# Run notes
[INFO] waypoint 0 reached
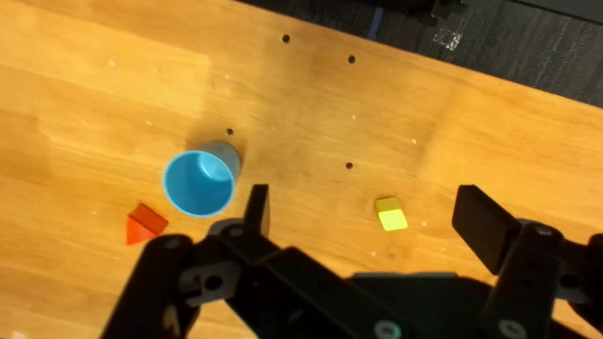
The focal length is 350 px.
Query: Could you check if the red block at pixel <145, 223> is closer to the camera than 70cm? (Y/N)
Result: Y
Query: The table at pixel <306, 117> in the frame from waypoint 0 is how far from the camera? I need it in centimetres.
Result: 43.6cm
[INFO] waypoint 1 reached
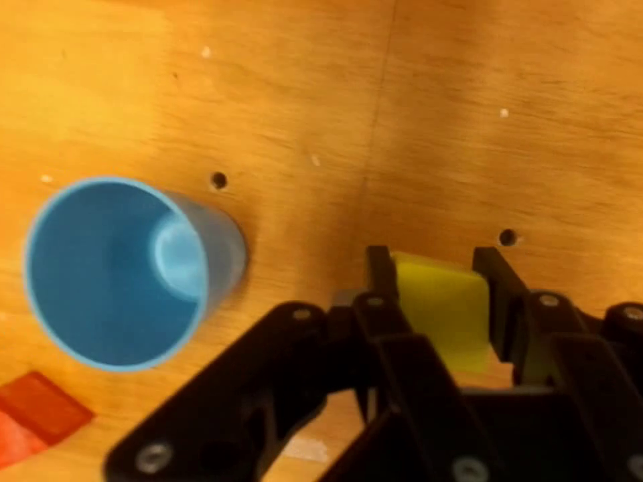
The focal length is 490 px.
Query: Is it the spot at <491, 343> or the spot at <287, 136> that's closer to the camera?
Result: the spot at <491, 343>
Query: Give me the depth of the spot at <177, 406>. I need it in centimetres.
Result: 9.0cm
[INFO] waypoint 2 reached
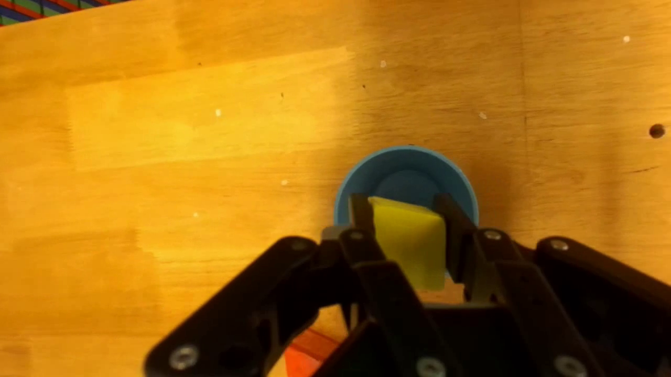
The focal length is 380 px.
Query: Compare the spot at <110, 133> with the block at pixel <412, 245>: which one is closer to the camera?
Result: the block at pixel <412, 245>
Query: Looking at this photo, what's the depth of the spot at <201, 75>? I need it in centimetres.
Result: 34.0cm
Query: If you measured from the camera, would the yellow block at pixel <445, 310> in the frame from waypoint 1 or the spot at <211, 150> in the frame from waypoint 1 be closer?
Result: the yellow block at pixel <445, 310> in the frame from waypoint 1
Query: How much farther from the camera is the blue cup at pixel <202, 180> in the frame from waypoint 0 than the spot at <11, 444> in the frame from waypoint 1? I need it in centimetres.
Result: 17.0cm
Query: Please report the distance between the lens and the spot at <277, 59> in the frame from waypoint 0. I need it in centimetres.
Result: 41.6cm
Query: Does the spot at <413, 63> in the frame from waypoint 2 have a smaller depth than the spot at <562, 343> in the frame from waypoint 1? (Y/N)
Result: N
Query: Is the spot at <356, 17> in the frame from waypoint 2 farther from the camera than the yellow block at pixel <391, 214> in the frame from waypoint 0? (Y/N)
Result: N
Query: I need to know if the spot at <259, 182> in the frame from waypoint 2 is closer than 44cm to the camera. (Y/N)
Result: Y
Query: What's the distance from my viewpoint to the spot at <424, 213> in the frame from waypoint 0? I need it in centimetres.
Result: 46.7cm
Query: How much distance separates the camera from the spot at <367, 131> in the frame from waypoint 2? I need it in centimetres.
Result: 30.7cm
